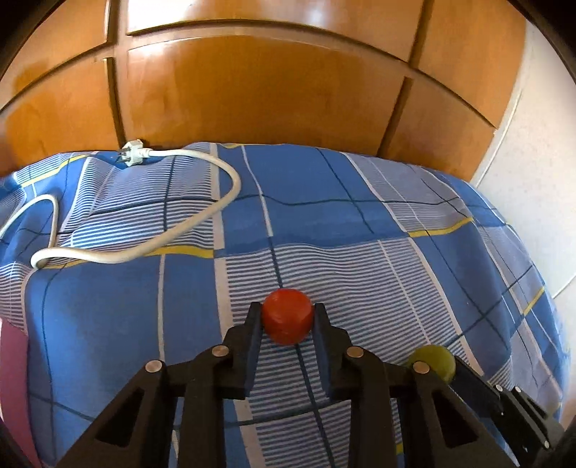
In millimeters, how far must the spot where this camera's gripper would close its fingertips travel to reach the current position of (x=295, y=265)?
32

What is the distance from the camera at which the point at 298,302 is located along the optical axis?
0.366 feet

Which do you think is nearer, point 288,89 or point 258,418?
point 258,418

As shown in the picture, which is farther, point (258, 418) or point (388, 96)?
point (388, 96)

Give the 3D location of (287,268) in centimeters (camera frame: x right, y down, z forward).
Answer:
(0.1, 1.2, 14.6)

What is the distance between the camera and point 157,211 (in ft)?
0.485

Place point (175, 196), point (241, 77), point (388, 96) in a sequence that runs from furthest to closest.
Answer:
1. point (388, 96)
2. point (241, 77)
3. point (175, 196)

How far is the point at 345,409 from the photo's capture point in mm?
96

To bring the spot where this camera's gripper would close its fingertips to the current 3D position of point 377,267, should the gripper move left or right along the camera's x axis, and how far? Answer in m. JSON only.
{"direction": "right", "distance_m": 0.072}

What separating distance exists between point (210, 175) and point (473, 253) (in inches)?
11.41

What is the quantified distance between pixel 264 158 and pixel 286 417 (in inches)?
9.03

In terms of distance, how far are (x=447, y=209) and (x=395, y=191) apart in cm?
8.9

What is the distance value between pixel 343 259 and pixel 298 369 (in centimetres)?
8.7

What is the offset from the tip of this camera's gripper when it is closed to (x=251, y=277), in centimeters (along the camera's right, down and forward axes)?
(-2.2, -1.8, 0.9)

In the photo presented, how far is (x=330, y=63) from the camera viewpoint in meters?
0.194

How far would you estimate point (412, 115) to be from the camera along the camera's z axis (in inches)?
10.62

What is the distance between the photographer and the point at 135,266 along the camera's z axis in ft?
0.401

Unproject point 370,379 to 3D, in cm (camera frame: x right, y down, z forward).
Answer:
(2.8, 4.3, 6.1)

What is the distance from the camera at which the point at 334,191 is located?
8.28 inches

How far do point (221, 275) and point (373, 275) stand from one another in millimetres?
109

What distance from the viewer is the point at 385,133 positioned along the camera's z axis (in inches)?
11.68

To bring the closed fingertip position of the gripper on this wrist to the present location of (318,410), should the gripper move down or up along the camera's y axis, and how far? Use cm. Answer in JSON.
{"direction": "down", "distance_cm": 5.1}

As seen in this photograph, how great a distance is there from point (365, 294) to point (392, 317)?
26 millimetres

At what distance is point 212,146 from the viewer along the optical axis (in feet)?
0.703

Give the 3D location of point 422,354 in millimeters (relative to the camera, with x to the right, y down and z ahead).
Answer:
(81, 61, 102)

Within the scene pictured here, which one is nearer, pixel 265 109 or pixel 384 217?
pixel 384 217

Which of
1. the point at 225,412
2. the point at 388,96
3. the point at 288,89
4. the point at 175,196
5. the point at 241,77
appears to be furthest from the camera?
the point at 388,96
